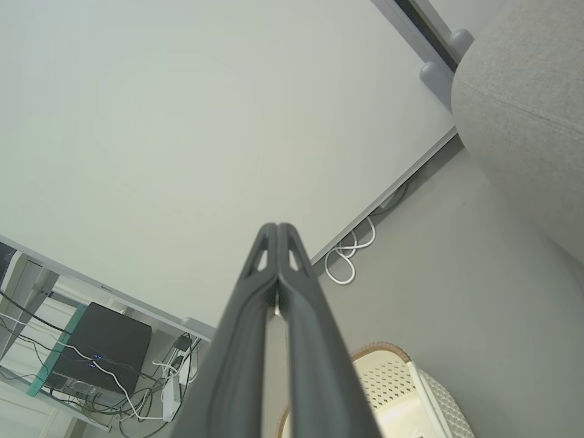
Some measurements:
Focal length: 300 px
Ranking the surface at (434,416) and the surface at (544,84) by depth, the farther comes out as the surface at (434,416).
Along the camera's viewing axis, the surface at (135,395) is 1585 mm out.
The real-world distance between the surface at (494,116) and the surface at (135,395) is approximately 2000 mm.
